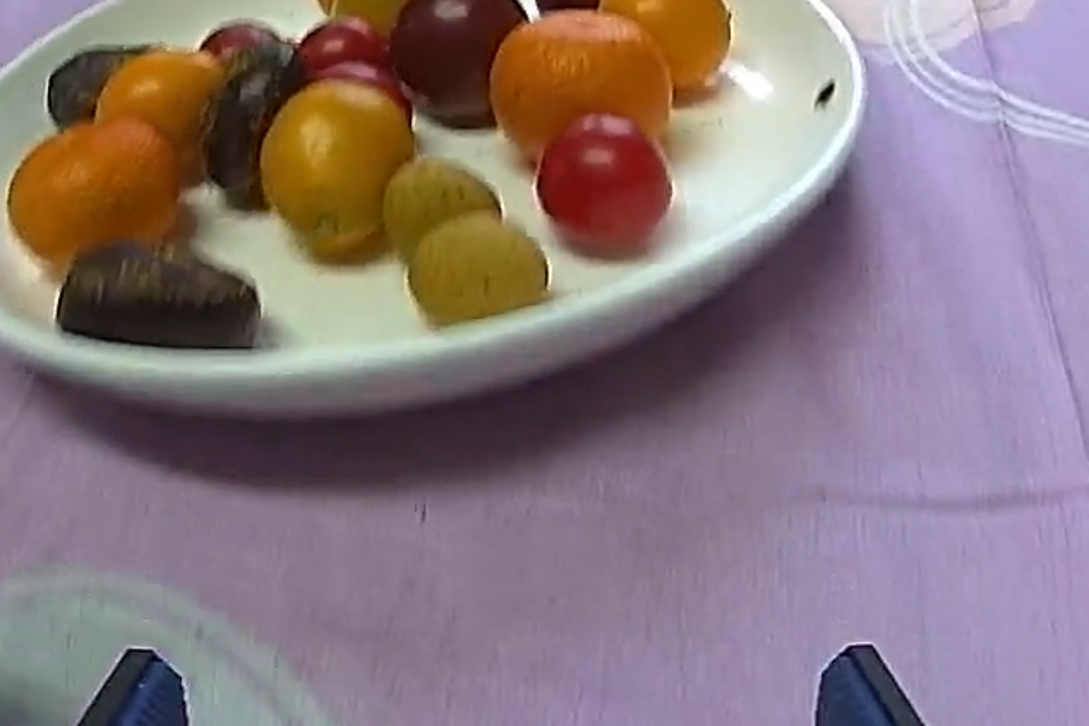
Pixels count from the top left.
[request] Exchanging the larger yellow-orange fruit located at column 561, row 69 with the dark wrinkled fruit located at column 122, row 294, does the larger yellow-orange fruit located at column 561, row 69 travel toward the image's right or left side? Return JSON.
[reply] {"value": "left"}
[request] If the image is read out row by row starting from the top, is the red tomato located at column 599, row 177 reached before the dark wrinkled fruit located at column 122, row 294? Return JSON.
[reply] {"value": "yes"}
[request] If you swept your eyes up from the bottom edge of the picture, which of the dark wrinkled fruit located at column 122, row 294 or the red tomato located at column 599, row 177 would you come to first? Return JSON.
[reply] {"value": "the dark wrinkled fruit"}
[request] Swinging the camera to the right, is the dark wrinkled fruit located at column 122, row 294 lost from view later or earlier than the middle of the current shot? Return JSON.
[reply] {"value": "earlier"}
